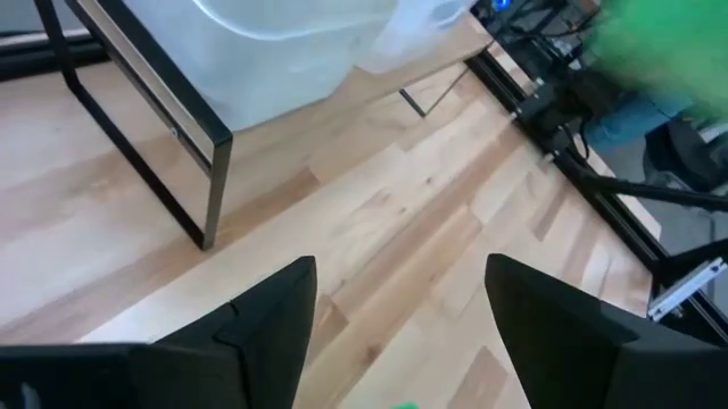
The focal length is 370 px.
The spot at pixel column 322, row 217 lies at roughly 40.7 centimetres from the camera.
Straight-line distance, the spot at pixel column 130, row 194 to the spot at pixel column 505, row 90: 68.1 centimetres.
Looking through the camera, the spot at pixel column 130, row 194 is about 32.1 centimetres away.
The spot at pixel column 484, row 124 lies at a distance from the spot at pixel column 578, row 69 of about 17.6 centimetres.
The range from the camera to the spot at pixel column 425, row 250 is 46.0 centimetres.
